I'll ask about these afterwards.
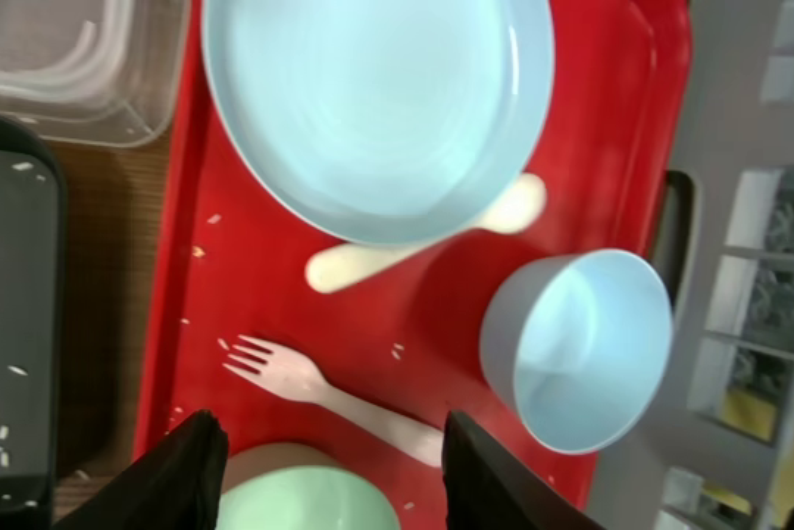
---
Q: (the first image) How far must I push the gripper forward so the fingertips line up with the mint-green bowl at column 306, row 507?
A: roughly 10.8 centimeters
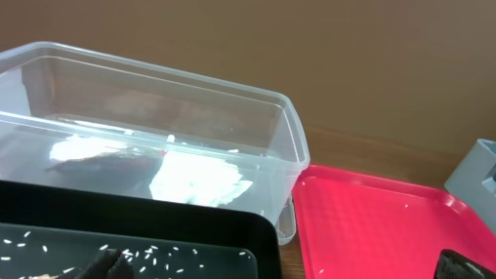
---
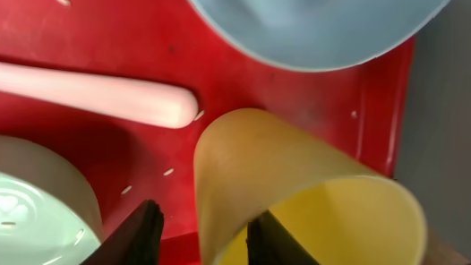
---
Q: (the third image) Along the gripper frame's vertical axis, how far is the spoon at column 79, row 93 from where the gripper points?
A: 2.0 centimeters up
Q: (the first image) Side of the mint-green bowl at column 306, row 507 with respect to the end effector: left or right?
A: left
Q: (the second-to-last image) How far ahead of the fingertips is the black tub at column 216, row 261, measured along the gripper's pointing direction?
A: roughly 15.3 centimeters
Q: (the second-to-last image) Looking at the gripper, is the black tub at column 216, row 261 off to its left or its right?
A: left
